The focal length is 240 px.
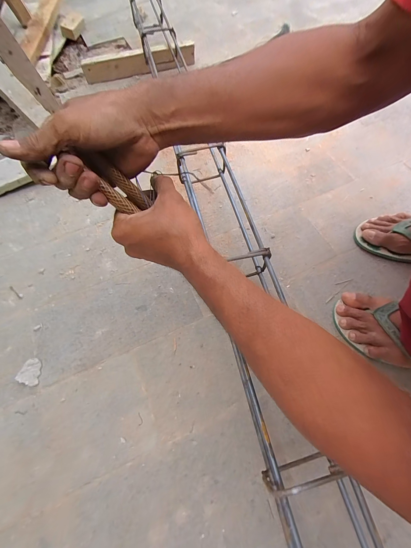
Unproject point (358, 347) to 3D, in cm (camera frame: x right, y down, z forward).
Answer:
(25.2, 12.2, 40.2)

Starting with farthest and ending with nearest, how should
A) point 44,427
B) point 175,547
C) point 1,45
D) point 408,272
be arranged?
1. point 1,45
2. point 408,272
3. point 44,427
4. point 175,547

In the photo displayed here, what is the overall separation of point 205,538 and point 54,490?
218 millimetres

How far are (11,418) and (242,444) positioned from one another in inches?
14.32

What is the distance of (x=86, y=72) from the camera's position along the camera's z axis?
2.593 feet

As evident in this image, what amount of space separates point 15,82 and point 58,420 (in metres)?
0.816

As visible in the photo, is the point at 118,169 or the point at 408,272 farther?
the point at 408,272

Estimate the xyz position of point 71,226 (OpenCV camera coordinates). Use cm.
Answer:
(-29.9, -10.6, 54.5)

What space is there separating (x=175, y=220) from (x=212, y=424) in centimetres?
31.1

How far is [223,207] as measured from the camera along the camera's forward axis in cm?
56.1

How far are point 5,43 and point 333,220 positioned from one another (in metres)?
0.939

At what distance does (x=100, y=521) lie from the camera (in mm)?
328

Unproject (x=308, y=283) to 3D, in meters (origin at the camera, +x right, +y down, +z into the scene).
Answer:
(0.198, 0.018, 0.470)

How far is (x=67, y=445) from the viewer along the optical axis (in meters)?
0.368

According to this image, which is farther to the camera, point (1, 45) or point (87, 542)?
point (1, 45)

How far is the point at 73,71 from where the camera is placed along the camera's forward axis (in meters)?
0.925

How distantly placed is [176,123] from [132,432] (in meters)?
0.421

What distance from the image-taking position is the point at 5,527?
32.7 cm

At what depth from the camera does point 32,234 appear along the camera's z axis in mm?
549

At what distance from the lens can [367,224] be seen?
0.500m

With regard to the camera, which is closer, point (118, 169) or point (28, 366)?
point (118, 169)

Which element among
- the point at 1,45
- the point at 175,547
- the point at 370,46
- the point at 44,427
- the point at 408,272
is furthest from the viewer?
the point at 1,45

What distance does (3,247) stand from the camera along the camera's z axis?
539 mm
